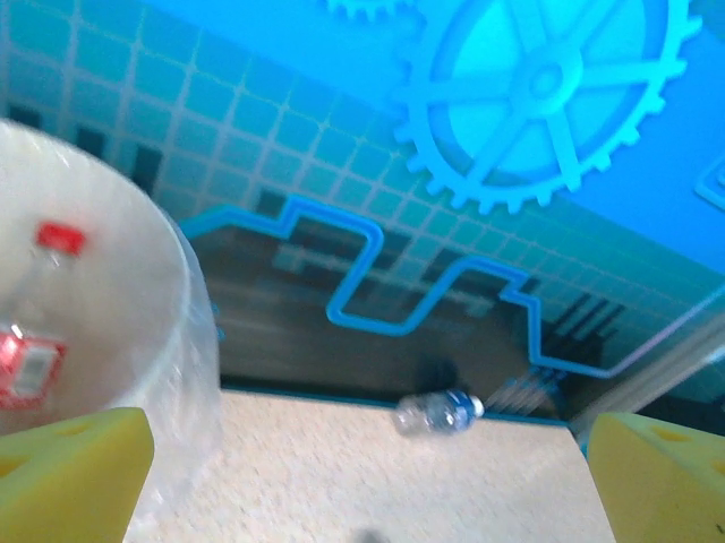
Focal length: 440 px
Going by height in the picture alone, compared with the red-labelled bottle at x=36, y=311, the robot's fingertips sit lower.
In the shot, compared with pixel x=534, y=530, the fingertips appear higher.
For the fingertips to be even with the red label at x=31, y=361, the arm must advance 191 millimetres.
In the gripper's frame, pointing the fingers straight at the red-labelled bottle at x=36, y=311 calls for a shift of 270 millimetres left and 118 millimetres down.
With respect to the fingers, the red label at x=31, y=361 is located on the left.
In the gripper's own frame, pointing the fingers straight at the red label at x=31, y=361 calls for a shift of 256 millimetres left and 138 millimetres down.
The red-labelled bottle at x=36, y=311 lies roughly 373 millimetres from the fingertips.
